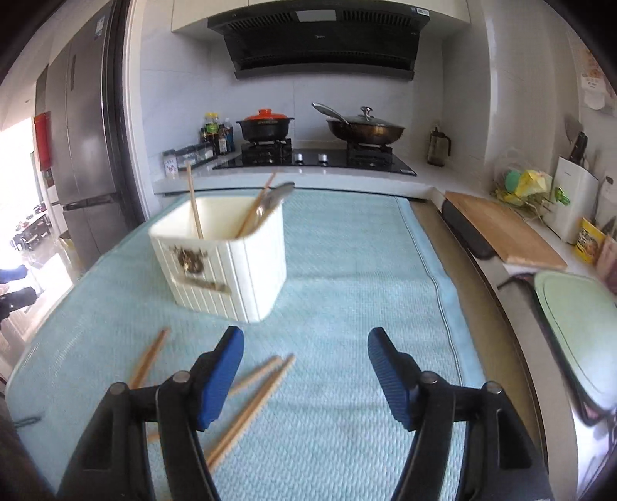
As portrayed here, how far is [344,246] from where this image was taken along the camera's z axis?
1.515ft

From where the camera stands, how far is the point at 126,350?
0.831ft

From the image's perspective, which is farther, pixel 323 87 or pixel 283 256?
pixel 323 87

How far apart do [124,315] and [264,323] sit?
0.25 m

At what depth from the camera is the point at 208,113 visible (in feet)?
3.32

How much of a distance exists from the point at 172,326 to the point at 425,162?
120.1 centimetres

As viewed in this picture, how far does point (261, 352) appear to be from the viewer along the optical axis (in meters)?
0.27

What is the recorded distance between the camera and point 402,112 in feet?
3.15

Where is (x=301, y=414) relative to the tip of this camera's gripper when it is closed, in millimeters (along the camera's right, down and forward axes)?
(-5, 113, 78)

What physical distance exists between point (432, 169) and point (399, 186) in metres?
0.36

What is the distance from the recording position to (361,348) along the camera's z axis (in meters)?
0.27

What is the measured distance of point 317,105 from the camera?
580 mm

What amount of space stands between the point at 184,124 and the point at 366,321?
1167 millimetres

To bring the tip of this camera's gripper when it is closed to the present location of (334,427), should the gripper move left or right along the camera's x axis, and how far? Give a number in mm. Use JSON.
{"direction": "right", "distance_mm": 28}

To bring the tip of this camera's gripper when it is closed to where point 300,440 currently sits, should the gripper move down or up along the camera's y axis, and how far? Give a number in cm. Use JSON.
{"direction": "down", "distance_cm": 13.1}

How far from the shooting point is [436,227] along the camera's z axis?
1.765 feet

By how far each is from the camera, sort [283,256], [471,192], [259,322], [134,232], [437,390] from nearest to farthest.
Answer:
[437,390]
[259,322]
[283,256]
[134,232]
[471,192]

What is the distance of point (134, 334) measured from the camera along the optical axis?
0.28m

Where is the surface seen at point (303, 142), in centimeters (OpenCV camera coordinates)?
(-0.8, -67.0, 115.2)

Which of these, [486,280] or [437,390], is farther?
[486,280]

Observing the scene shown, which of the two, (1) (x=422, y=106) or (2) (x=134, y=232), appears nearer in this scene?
(2) (x=134, y=232)

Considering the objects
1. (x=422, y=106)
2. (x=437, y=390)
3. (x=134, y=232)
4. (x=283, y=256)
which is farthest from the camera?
(x=422, y=106)

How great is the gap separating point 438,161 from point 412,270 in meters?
0.90

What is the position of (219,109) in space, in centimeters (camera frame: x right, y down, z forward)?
(-48.5, -90.2, 107.3)

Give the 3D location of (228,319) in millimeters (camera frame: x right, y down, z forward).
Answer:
(-104, 72, 308)

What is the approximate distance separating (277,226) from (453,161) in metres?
1.01

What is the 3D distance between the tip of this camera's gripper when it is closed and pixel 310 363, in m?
0.15
